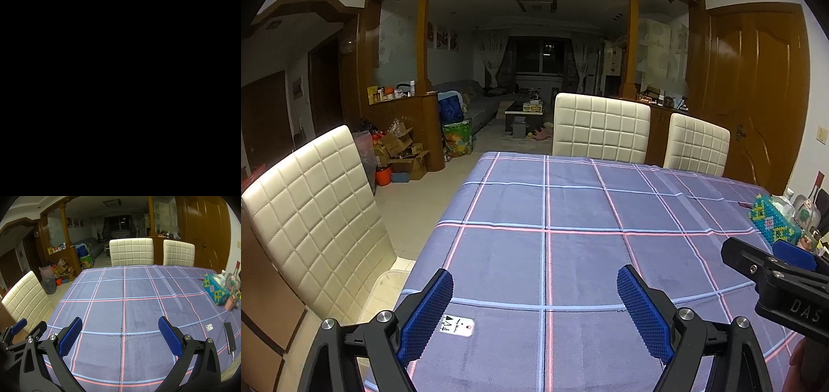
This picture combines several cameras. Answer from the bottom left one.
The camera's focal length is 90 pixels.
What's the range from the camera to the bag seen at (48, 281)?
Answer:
69.1 in
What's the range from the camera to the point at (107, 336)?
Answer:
10.9 in
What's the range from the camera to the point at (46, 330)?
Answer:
11.2 in
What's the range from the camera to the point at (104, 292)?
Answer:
18.2 in
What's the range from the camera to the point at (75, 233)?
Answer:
126.2 in
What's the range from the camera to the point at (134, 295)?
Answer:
16.6 in
